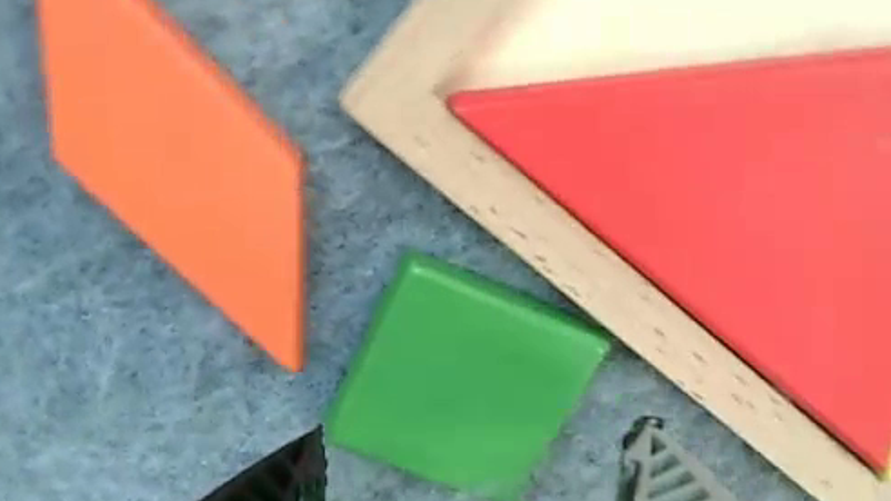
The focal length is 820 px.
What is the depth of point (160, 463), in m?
0.150
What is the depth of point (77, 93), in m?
0.114
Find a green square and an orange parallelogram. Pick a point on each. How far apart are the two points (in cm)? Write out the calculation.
Green square: pixel (463, 376), depth ≈ 13.3 cm
Orange parallelogram: pixel (160, 126), depth ≈ 11.5 cm
Gap in the image plane ≈ 5.7 cm
Depth gap = 13.3 - 11.5 = 1.8 cm
Distance = √(gap in the image plane² + depth gap²) = √(5.7² + 1.8²) = 6.0 cm
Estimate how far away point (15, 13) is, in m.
0.118
